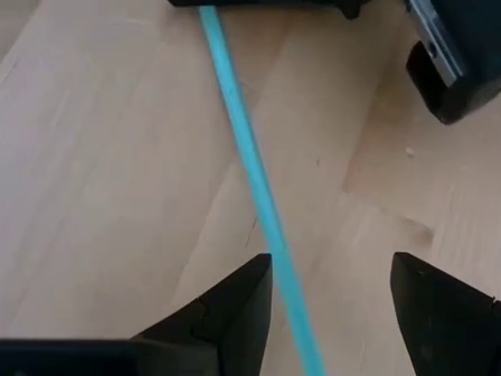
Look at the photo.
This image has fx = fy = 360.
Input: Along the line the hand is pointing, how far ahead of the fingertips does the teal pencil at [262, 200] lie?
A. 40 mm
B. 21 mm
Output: A
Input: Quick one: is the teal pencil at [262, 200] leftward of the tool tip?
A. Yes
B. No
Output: A
